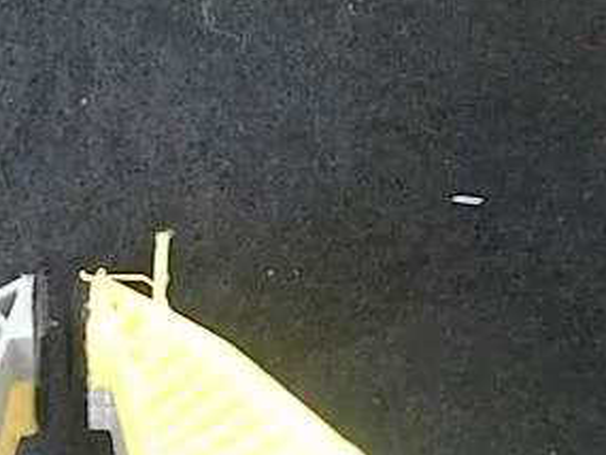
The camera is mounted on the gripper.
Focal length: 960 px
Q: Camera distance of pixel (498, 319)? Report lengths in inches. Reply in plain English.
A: About 5.7 inches from the camera.
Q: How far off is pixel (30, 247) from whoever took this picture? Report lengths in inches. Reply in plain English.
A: It's 5.3 inches away.
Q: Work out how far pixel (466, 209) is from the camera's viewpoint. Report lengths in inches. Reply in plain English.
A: I'd estimate 5.6 inches.
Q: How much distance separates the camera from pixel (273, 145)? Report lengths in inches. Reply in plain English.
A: Somewhere near 5.5 inches.
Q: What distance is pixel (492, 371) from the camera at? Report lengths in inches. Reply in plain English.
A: Pixel (492, 371) sits about 5.7 inches away.
